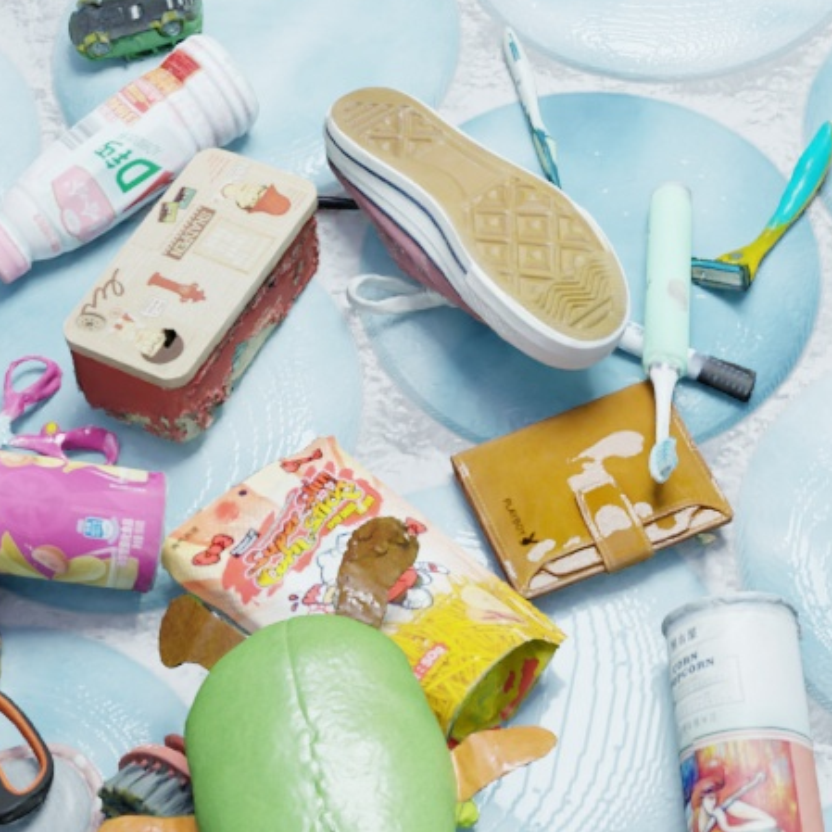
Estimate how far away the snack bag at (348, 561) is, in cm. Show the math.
Opposite edges: (220, 494), (502, 725)
Physical span across the line of sight: about 19.8 cm
Span in the image = sqrt((502 - 220)^2 + (725 - 494)^2) = 365 px
Focal length: about 1700 px
Distance from the camera = focal length * physical span / span in the image = 1700 * 19.8 / 365 = 92.2 cm
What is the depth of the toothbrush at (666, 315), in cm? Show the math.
Opposite edges: (666, 183), (666, 483)
Physical span across the line of sight: about 17.2 cm
Span in the image = 483 - 183 = 300 px
Distance from the camera = focal length * physical span / span in the image = 1700 * 17.2 / 300 = 97.5 cm
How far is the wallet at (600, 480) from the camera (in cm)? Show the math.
Opposite edges: (483, 534), (695, 449)
Physical span across the line of sight: about 12.8 cm
Span in the image = sqrt((695 - 483)^2 + (534 - 449)^2) = 228 px
Distance from the camera = focal length * physical span / span in the image = 1700 * 12.8 / 228 = 95.4 cm
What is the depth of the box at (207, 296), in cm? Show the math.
Opposite edges: (279, 170), (109, 416)
Physical span across the line of sight: about 17.9 cm
Span in the image = sqrt((279 - 109)^2 + (416 - 170)^2) = 299 px
Distance from the camera = focal length * physical span / span in the image = 1700 * 17.9 / 299 = 101.8 cm
